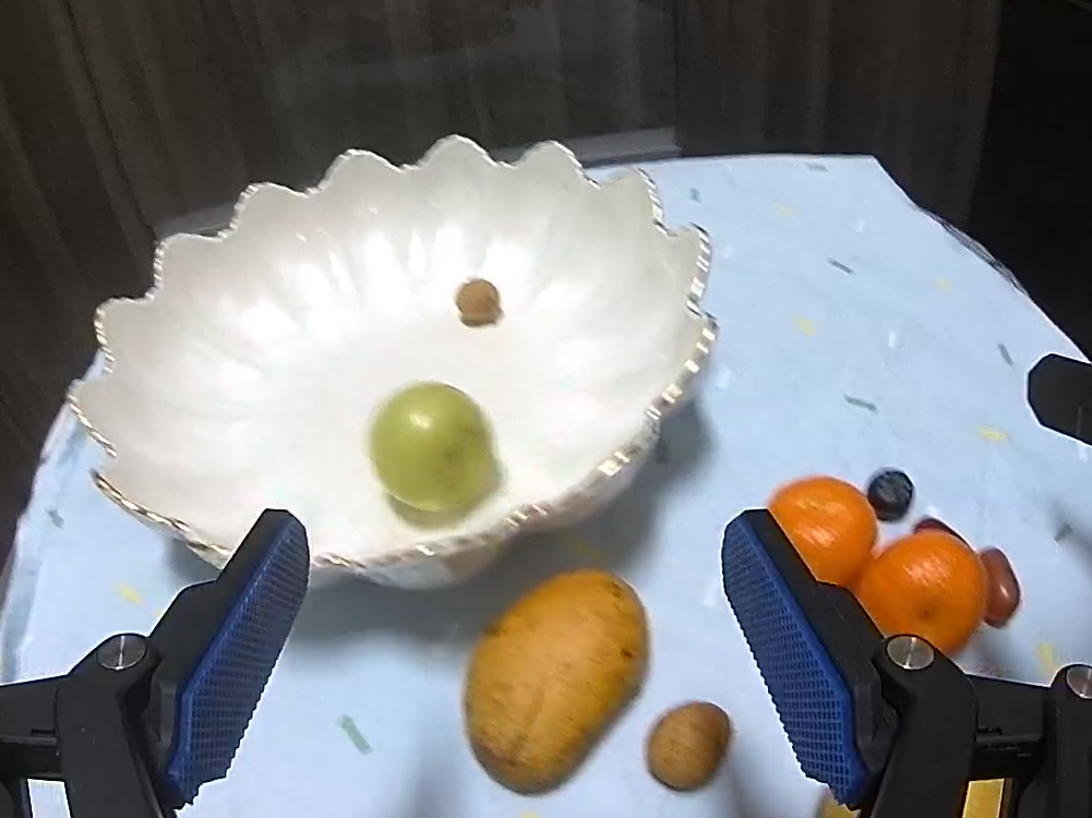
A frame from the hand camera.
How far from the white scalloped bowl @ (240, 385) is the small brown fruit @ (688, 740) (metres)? About 0.27 metres, straight-line.
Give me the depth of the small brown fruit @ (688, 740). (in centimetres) Looks like 16 centimetres.
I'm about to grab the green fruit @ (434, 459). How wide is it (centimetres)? Roughly 4 centimetres.
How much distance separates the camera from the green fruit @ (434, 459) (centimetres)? Around 24 centimetres.
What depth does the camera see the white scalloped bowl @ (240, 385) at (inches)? Close to 13 inches.
